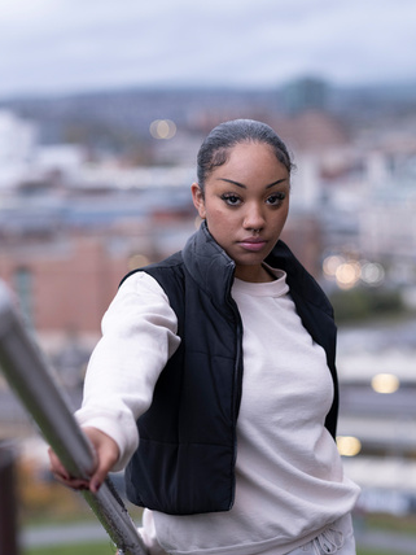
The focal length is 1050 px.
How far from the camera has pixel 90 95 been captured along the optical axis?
78.0m

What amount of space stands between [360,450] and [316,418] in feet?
117

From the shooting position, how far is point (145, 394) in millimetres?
950

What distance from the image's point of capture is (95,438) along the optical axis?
0.86m

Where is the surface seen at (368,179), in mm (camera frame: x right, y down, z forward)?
(9641, -5858, 63723)

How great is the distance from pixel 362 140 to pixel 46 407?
67692 millimetres

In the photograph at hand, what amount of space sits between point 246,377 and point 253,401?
0.09 feet

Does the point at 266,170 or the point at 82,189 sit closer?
the point at 266,170

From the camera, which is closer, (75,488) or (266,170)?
(75,488)

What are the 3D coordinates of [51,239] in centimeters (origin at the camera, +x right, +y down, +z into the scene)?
(-797, -194, 5327)

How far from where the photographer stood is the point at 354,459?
35458mm

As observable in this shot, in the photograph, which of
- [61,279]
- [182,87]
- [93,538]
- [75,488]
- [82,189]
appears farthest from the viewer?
[182,87]

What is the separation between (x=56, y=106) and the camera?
73350mm

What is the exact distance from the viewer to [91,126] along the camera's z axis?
232 ft

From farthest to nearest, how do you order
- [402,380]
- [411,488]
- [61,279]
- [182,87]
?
[182,87] > [61,279] > [402,380] > [411,488]

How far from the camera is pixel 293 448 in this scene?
1240 mm

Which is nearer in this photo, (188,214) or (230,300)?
(230,300)

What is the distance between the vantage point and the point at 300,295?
4.54ft

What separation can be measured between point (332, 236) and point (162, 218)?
10.3 meters

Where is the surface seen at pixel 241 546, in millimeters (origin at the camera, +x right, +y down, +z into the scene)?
(40, 316, 1223)

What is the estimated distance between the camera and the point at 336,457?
1.33 metres

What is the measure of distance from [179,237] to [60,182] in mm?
14229

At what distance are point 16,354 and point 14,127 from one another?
70.6m
